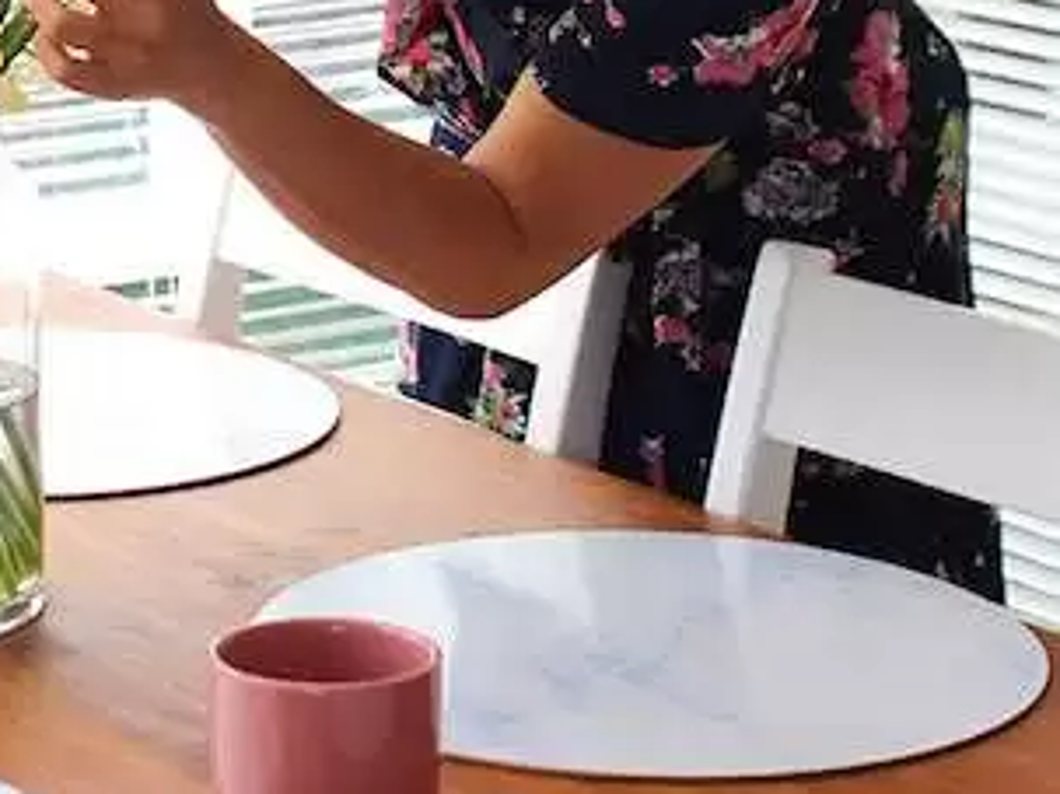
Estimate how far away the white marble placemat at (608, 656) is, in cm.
219.8
